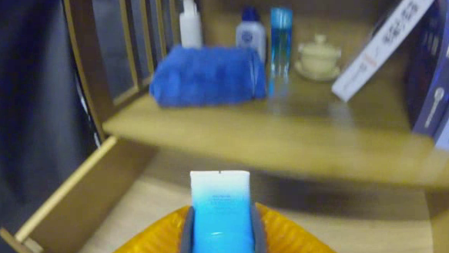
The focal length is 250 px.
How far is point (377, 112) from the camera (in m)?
0.333
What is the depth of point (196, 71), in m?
0.342
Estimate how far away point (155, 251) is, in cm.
8.9
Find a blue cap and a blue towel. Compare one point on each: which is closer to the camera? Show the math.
Blue cap: at (281, 15), depth ~ 39.5 cm
Blue towel: at (206, 76), depth ~ 33.8 cm
Compare the depths: 33.8 < 39.5
Answer: blue towel
